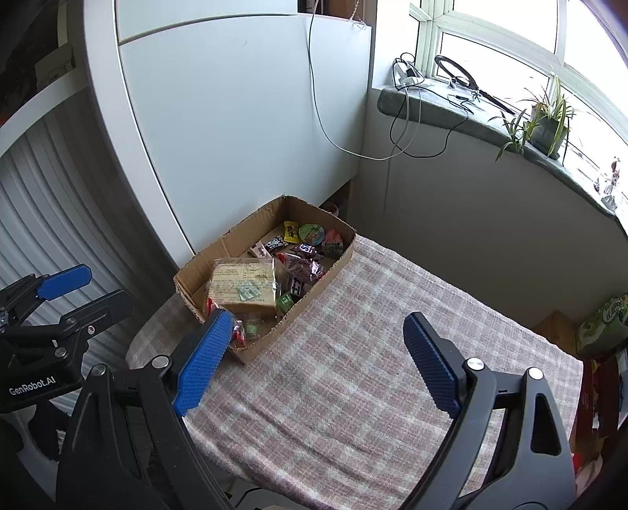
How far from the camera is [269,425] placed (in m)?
0.24

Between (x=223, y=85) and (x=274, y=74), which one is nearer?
(x=223, y=85)

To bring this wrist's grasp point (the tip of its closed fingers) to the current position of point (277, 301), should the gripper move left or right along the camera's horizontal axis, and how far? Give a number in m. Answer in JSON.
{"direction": "left", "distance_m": 0.054}

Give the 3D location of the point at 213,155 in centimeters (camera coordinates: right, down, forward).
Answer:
(-15.9, -14.5, 33.5)

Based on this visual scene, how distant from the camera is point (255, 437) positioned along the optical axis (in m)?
0.23

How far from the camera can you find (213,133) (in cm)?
31.4

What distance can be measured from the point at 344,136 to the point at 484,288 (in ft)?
2.39

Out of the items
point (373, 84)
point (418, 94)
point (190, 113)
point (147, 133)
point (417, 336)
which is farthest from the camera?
point (373, 84)

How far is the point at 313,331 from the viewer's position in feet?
1.11

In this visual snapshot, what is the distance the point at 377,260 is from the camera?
16.48 inches

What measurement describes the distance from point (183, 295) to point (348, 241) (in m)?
0.27

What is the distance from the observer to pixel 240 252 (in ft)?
1.38

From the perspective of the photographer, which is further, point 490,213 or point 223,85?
point 490,213

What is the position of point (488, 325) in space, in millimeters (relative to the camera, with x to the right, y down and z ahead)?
(300, 135, 326)

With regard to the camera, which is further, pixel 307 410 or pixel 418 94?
pixel 418 94

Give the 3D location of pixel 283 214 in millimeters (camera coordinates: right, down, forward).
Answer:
(-62, -65, 470)

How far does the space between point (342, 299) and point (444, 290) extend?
18.4 cm

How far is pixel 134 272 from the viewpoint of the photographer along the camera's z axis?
0.41 meters

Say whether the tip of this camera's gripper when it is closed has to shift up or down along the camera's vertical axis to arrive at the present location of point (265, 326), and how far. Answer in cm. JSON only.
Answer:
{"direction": "down", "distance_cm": 7.6}

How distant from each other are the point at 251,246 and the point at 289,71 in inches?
13.31

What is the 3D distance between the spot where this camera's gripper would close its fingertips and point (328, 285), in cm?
26.4

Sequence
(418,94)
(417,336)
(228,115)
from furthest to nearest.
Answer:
(418,94)
(228,115)
(417,336)

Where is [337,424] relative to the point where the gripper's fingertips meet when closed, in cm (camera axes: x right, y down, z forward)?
(2.7, 18.8, 11.9)

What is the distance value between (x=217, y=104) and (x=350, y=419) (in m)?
0.47

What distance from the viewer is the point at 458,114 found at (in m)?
0.48

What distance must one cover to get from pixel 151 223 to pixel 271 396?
11.34 inches

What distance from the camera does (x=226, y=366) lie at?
11.68 inches
